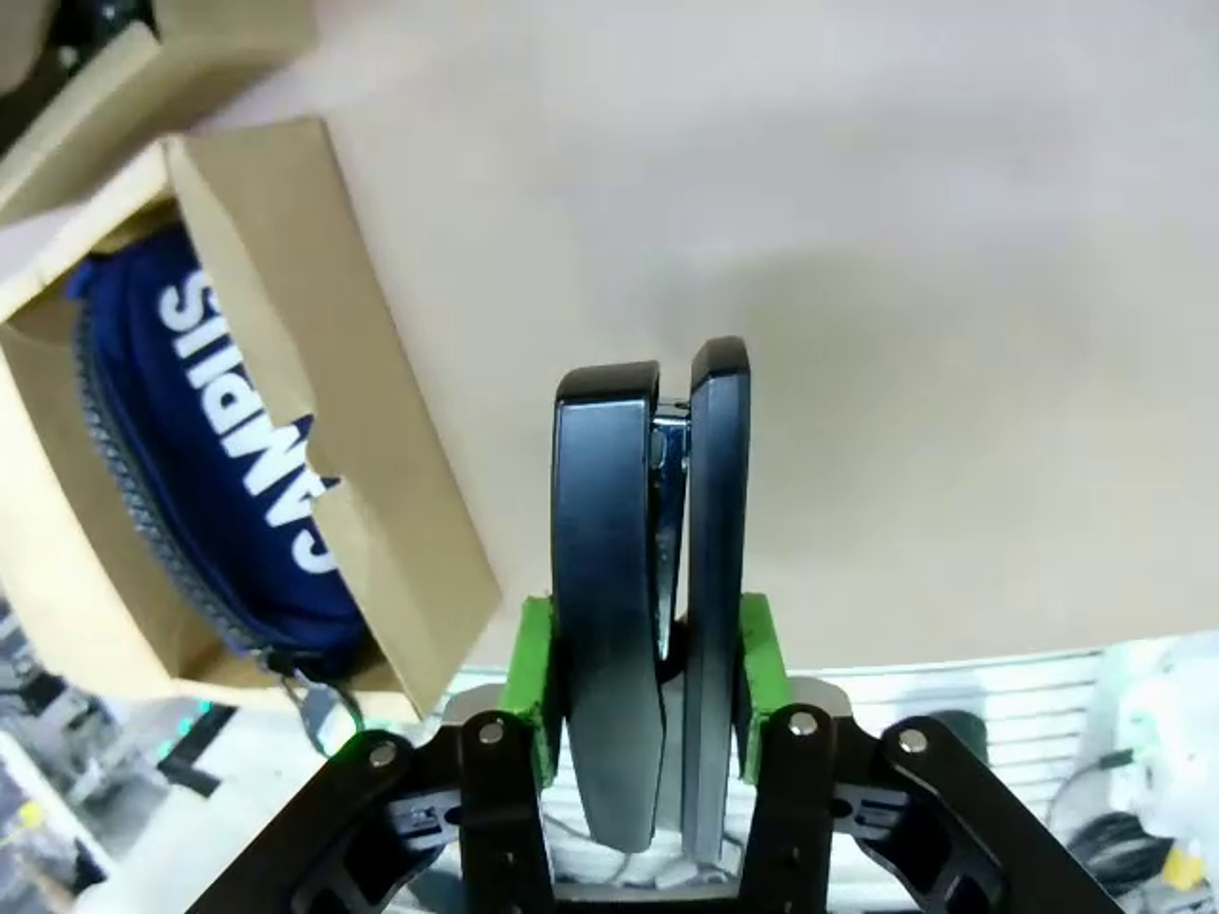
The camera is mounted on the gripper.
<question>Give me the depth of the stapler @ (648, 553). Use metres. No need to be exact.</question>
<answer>0.12</answer>
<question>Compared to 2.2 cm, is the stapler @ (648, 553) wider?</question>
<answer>Yes.</answer>
